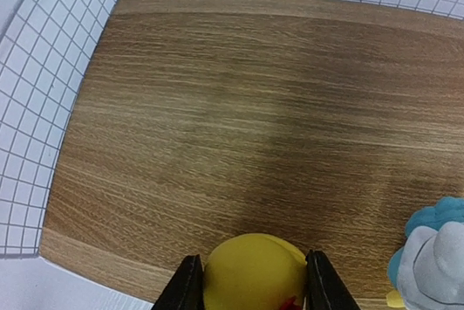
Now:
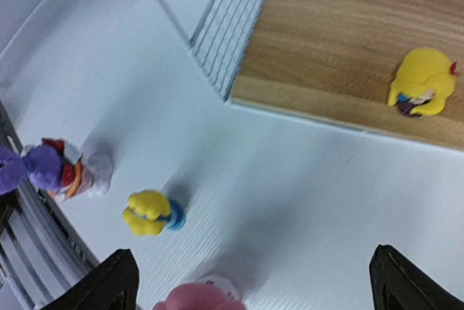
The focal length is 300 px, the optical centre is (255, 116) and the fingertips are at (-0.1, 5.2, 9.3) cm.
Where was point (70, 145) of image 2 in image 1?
out of view
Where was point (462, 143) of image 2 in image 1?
out of view
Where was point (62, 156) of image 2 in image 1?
out of view
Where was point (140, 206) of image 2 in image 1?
out of view
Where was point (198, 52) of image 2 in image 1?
out of view
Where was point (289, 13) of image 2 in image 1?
[98, 126]
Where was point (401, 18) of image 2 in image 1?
[261, 120]
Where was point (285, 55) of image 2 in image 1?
[89, 200]
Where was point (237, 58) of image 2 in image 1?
[42, 199]
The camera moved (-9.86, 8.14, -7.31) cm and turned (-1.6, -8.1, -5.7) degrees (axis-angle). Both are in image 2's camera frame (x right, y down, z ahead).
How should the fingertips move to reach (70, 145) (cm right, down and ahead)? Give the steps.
Match in image 1: out of view, so can't triangulate
Estimated depth ≈ 20.5 cm
Right of the camera ≈ -14.6 cm
Down from the camera ≈ 2.3 cm
From the fingertips = (right, down, depth) - fingertips = (-14.6, 2.3, 20.5) - (-0.1, 5.2, 9.3) = (-14.5, -2.9, 11.2) cm
Between the fingers? no
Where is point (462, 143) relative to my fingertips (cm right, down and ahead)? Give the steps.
Match in image 1: out of view, so can't triangulate
Estimated depth ≈ 18.0 cm
Right of the camera ≈ 14.9 cm
Down from the camera ≈ 2.0 cm
From the fingertips = (right, down, depth) - fingertips = (14.9, 2.0, 18.0) - (-0.1, 5.2, 9.3) = (15.0, -3.2, 8.7) cm
Between the fingers? no
